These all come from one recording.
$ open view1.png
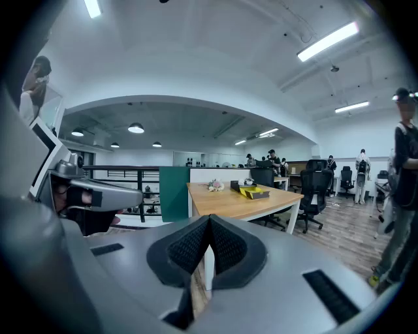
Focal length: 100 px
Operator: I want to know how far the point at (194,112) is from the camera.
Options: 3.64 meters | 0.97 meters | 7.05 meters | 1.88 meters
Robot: 3.64 meters
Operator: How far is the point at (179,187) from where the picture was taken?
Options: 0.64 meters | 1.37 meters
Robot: 1.37 meters
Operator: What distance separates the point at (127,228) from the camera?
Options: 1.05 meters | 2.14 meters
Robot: 1.05 meters
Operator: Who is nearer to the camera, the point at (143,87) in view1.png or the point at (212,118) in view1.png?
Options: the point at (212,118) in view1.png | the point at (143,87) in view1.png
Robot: the point at (143,87) in view1.png
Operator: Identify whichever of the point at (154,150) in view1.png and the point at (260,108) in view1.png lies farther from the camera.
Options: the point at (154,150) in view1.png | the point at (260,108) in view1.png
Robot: the point at (154,150) in view1.png
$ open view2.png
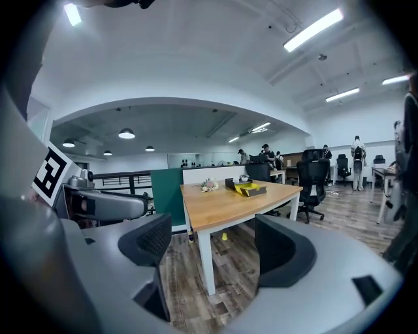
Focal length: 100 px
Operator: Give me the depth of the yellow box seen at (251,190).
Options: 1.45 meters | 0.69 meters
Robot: 0.69 meters
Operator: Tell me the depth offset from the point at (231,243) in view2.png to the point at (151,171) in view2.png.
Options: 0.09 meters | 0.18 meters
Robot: 0.18 meters
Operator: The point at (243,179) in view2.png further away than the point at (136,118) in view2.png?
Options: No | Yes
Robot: No
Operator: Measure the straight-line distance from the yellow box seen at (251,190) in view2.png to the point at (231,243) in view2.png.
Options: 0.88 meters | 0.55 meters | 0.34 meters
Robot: 0.88 meters
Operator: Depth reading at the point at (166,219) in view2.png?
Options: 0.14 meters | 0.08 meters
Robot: 0.08 meters
